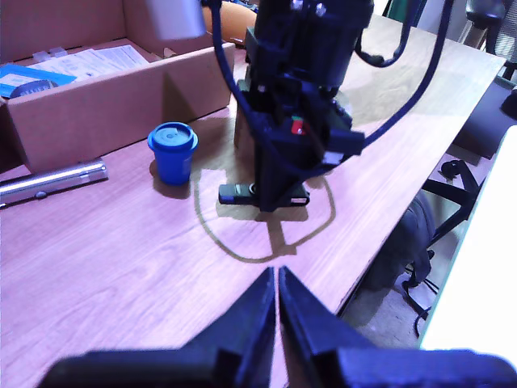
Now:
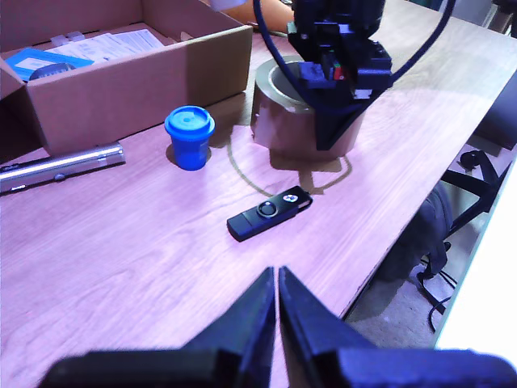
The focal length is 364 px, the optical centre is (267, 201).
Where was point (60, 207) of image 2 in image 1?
[42, 225]
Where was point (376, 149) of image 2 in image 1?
[357, 162]
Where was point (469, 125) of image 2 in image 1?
[446, 138]
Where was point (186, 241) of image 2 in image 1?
[169, 257]
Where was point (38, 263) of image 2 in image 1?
[18, 283]
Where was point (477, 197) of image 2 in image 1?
[459, 206]
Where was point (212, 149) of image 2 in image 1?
[195, 164]
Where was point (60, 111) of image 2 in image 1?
[41, 128]
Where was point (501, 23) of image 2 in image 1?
[476, 38]
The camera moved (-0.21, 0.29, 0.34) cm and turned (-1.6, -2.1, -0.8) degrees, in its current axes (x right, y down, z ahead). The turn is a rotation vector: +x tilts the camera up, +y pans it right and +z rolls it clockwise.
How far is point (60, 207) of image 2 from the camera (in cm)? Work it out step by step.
In image 1: (42, 225)
Lens distortion: small
Without the rotation = (42, 225) rotated by (1.6, 2.1, 0.8) degrees = (60, 211)
Disparity in y = 211 − 207 = 4 px, too small to triangulate
Depth ≈ 25.8 cm
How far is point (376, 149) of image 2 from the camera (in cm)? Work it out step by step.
In image 1: (357, 162)
Lens distortion: small
Without the rotation = (357, 162) rotated by (1.6, 2.1, 0.8) degrees = (372, 153)
Disparity in x = 372 − 376 = -4 px, too small to triangulate
Depth ≈ 35.2 cm
